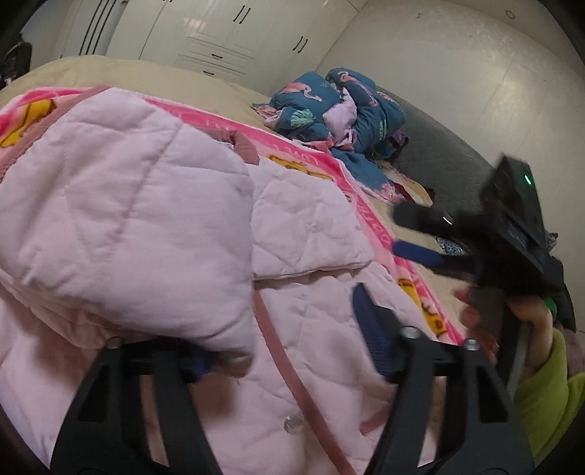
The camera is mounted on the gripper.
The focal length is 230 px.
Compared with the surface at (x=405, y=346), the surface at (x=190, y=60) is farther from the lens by one thousand five hundred forty-one millimetres.
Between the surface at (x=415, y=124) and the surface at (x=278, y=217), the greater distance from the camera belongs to the surface at (x=415, y=124).
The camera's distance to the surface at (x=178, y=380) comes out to forty-nine millimetres.
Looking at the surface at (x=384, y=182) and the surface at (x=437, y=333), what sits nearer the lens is the surface at (x=437, y=333).
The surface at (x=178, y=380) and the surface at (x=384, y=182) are one thousand twelve millimetres apart.
